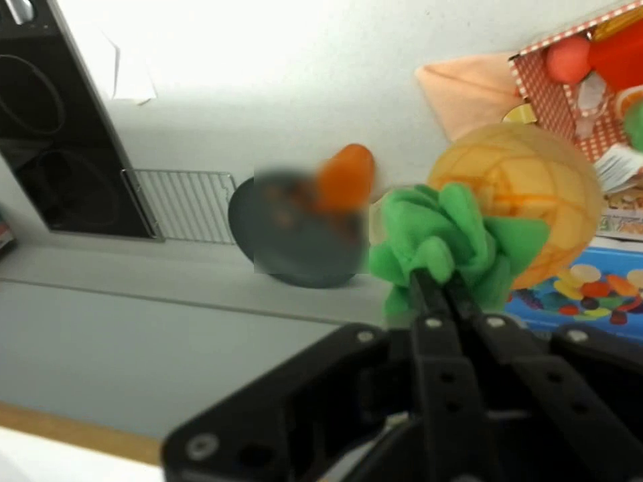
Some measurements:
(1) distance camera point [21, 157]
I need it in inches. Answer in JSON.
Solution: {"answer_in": 39.7}
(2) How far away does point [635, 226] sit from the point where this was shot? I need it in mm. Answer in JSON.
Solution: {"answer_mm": 533}
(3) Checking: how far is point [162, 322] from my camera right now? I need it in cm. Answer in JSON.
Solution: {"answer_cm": 95.1}
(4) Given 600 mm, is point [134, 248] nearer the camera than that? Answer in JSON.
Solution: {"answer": false}
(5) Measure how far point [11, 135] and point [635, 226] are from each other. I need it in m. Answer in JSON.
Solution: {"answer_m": 1.062}
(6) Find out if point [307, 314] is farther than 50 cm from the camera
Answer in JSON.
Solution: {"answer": true}
